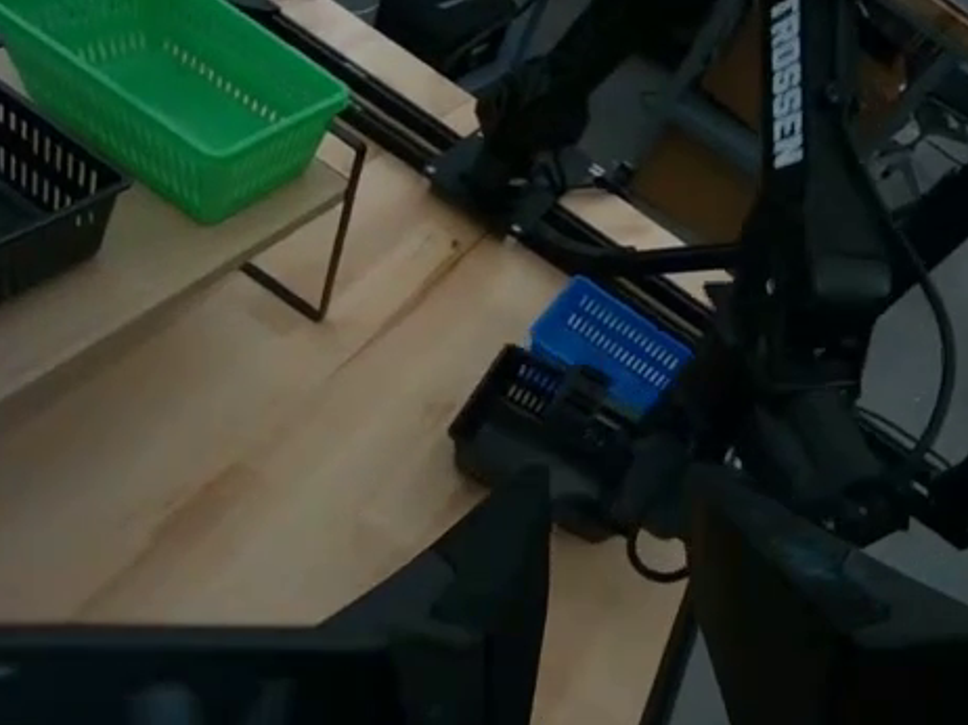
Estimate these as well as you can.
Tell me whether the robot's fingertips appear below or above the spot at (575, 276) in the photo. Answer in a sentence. The robot's fingertips appear below the spot at (575, 276) in the photo.
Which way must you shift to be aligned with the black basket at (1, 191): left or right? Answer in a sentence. With respect to the fingers, the black basket at (1, 191) is located on the left.
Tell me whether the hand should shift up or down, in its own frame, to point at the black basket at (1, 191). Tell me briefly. It's up.
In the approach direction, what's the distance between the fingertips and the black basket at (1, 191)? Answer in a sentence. The fingertips would draw even with the black basket at (1, 191) after a forward move of 0.268 metres.
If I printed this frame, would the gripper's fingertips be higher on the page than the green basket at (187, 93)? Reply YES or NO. NO.
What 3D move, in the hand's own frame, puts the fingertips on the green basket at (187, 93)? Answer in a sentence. You'd move 0.249 metres to the left, 0.081 metres up and 0.365 metres forward.
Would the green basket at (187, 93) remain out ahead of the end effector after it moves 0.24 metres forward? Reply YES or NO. YES
